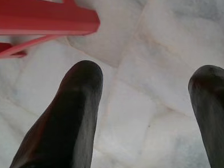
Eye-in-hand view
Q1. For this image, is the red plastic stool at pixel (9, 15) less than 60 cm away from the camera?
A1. Yes.

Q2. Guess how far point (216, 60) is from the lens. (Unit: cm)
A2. 57 cm.

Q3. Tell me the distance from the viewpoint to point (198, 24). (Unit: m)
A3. 0.56 m.

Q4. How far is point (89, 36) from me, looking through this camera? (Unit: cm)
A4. 67 cm.

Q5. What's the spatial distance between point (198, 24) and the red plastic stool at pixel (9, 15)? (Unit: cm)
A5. 43 cm.

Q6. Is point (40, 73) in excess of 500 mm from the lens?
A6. Yes.

